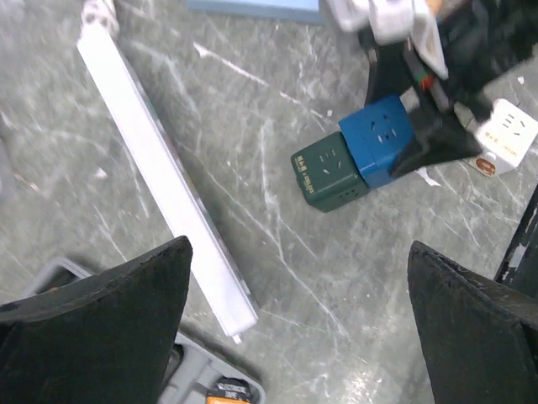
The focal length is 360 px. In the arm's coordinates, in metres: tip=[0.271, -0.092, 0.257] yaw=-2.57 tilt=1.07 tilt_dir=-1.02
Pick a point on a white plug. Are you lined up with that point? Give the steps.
White plug: pixel (507, 132)
Going straight down, the gripper lands at: (297, 260)
Error right in the picture ≈ 0.212 m
Error up in the picture ≈ 0.132 m
Picture right, in the arm's axes = (cos(yaw), sin(yaw)) = (cos(-2.57), sin(-2.57)) = (-0.841, -0.541)
Picture up, in the arm's axes = (-sin(yaw), cos(yaw)) = (0.541, -0.841)
Move = error right × picture right + error up × picture up = 0.212 × (-0.841, -0.541) + 0.132 × (0.541, -0.841) = (-0.107, -0.226) m
New position = tip + move = (0.271, -0.092) + (-0.107, -0.226) = (0.164, -0.318) m
Distance to move = √((-0.107)² + (-0.226)²) = 0.250 m
Lined up (within 0.02 m)? 0.250 ≥ 0.02, so no
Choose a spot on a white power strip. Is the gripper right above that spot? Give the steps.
White power strip: pixel (214, 271)
Going straight down, the gripper lands at: (297, 260)
Error right in the picture ≈ -0.071 m
Error up in the picture ≈ -0.012 m
Picture right, in the arm's axes = (cos(yaw), sin(yaw)) = (cos(-2.57), sin(-2.57)) = (-0.841, -0.541)
Picture up, in the arm's axes = (-sin(yaw), cos(yaw)) = (0.541, -0.841)
Move = error right × picture right + error up × picture up = -0.071 × (-0.841, -0.541) + (-0.012) × (0.541, -0.841) = (0.053, 0.049) m
New position = tip + move = (0.271, -0.092) + (0.053, 0.049) = (0.324, -0.043) m
Distance to move = √(0.053² + 0.049²) = 0.072 m
Lined up (within 0.02 m)? 0.072 ≥ 0.02, so no
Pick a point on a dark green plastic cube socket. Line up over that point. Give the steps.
Dark green plastic cube socket: pixel (331, 183)
Going straight down, the gripper lands at: (297, 260)
Error right in the picture ≈ 0.029 m
Error up in the picture ≈ 0.069 m
Picture right, in the arm's axes = (cos(yaw), sin(yaw)) = (cos(-2.57), sin(-2.57)) = (-0.841, -0.541)
Picture up, in the arm's axes = (-sin(yaw), cos(yaw)) = (0.541, -0.841)
Move = error right × picture right + error up × picture up = 0.029 × (-0.841, -0.541) + 0.069 × (0.541, -0.841) = (0.013, -0.074) m
New position = tip + move = (0.271, -0.092) + (0.013, -0.074) = (0.284, -0.166) m
Distance to move = √(0.013² + (-0.074)²) = 0.075 m
Already lined up (within 0.02 m)? 0.075 ≥ 0.02, so no
